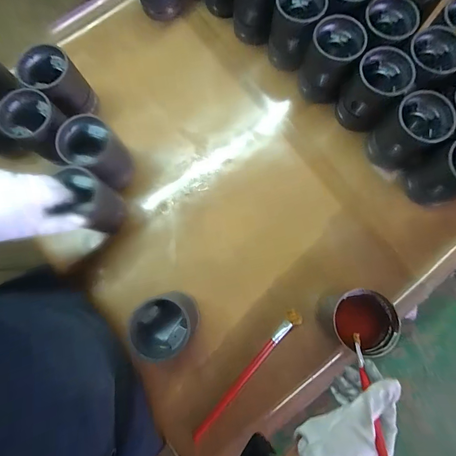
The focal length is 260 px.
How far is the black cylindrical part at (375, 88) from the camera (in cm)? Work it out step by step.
Edges: (338, 121), (406, 53)
True span across the line of sight ~ 18.0 cm
Apparent span = sqrt((406 - 338)**2 + (121 - 53)**2) = 96 px
Depth = focal length * true span / apparent span = 260 * 18.0 / 96 = 48.8 cm
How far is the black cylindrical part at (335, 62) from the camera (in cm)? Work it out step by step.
Edges: (353, 18), (303, 96)
True span across the line of sight ~ 17.7 cm
Apparent span = sqrt((353 - 303)**2 + (96 - 18)**2) = 93 px
Depth = focal length * true span / apparent span = 260 * 17.7 / 93 = 49.5 cm
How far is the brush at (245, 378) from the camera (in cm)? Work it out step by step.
Edges: (298, 314), (192, 437)
True span across the line of sight ~ 27.6 cm
Apparent span = sqrt((298 - 192)**2 + (437 - 314)**2) = 162 px
Depth = focal length * true span / apparent span = 260 * 27.6 / 162 = 44.3 cm
